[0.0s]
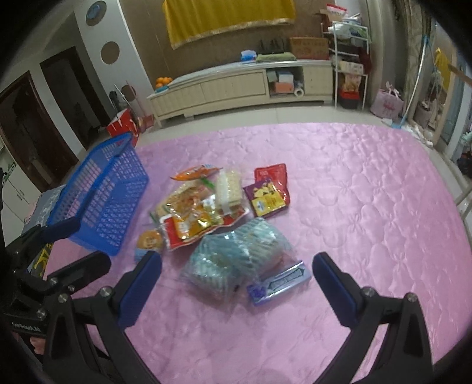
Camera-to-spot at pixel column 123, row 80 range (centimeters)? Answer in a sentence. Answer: Relative to the camera, the spot at pixel column 123, row 80 sits at a depth of 141.1 centimetres.
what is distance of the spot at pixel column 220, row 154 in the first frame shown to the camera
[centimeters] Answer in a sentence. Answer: From the lens, the spot at pixel column 220, row 154 in the first frame shown is about 39.7 centimetres away.
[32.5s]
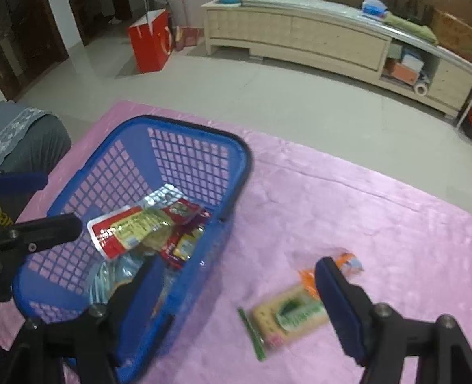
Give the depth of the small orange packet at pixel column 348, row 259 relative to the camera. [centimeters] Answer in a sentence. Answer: From the lens, the small orange packet at pixel column 348, row 259 is about 28.2 centimetres away.
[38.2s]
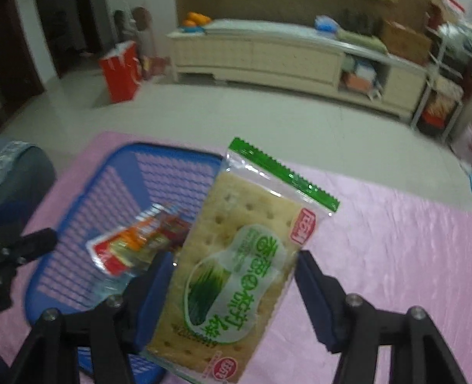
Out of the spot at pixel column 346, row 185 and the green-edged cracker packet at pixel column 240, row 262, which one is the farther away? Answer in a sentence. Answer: From the camera's viewpoint, the farther of the spot at pixel column 346, row 185 and the green-edged cracker packet at pixel column 240, row 262 is the spot at pixel column 346, row 185.
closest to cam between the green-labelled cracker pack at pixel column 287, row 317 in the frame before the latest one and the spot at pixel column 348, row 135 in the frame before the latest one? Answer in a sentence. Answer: From the camera's viewpoint, the closer of the green-labelled cracker pack at pixel column 287, row 317 in the frame before the latest one and the spot at pixel column 348, row 135 in the frame before the latest one is the green-labelled cracker pack at pixel column 287, row 317 in the frame before the latest one.
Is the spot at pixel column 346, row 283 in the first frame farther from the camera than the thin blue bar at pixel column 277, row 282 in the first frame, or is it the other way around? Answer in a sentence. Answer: Between the spot at pixel column 346, row 283 in the first frame and the thin blue bar at pixel column 277, row 282 in the first frame, the one lying at greater depth is the thin blue bar at pixel column 277, row 282 in the first frame.
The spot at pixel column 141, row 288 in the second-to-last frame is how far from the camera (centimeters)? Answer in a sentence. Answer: The image puts the spot at pixel column 141, row 288 in the second-to-last frame at a depth of 8.9 centimetres.
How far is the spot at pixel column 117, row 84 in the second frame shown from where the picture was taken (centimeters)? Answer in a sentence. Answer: The camera is separated from the spot at pixel column 117, row 84 in the second frame shown by 141.4 centimetres.
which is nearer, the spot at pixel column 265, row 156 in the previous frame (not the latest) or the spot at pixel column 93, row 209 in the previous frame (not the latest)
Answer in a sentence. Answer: In the depth comparison of the spot at pixel column 265, row 156 in the previous frame (not the latest) and the spot at pixel column 93, row 209 in the previous frame (not the latest), the closer one is the spot at pixel column 93, row 209 in the previous frame (not the latest).
